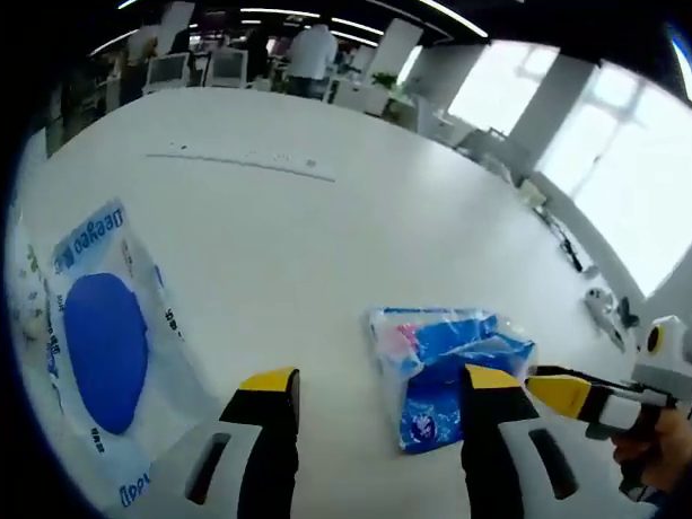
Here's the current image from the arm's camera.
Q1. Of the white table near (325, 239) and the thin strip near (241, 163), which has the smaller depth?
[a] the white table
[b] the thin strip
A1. [a]

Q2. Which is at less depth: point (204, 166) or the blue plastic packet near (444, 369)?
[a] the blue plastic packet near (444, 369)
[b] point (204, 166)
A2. [a]

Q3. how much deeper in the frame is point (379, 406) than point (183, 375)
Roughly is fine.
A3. 30 mm

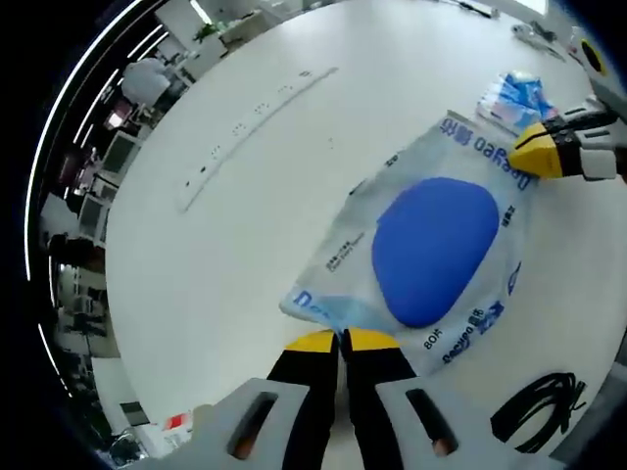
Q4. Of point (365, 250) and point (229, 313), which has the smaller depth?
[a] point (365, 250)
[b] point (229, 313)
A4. [a]

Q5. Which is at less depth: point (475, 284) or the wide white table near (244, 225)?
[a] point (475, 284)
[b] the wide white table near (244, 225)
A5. [a]

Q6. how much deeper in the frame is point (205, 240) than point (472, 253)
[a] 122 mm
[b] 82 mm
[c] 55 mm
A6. [b]

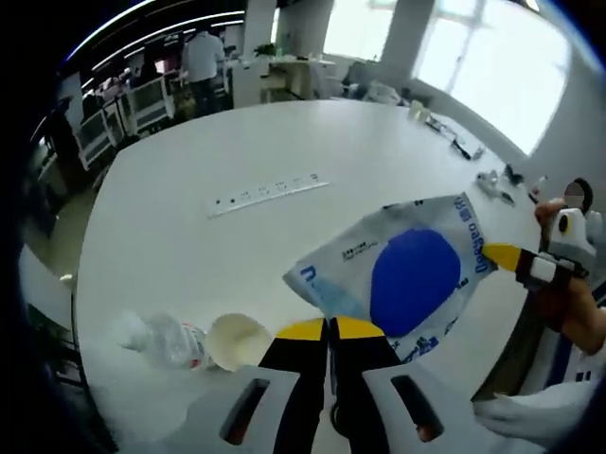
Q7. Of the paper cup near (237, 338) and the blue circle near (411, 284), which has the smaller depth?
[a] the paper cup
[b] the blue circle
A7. [b]

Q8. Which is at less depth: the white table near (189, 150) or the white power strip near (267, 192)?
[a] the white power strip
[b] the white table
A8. [a]

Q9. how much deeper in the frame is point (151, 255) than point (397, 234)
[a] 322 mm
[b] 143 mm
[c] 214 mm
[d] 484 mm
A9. [b]

